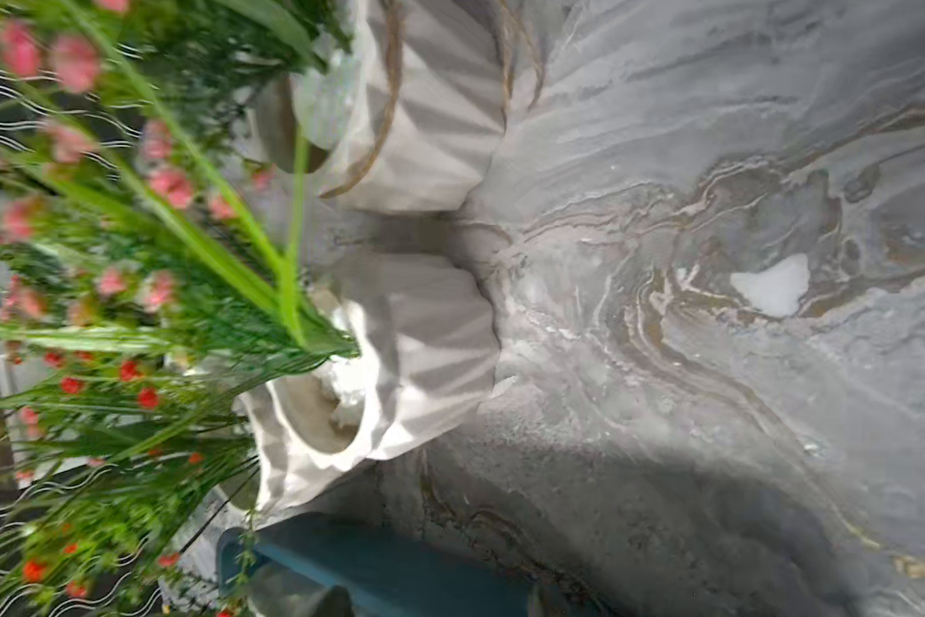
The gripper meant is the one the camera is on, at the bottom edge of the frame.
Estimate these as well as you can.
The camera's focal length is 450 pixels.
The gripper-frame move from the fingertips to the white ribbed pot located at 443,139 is 2 mm left, 81 mm up and 133 mm forward.
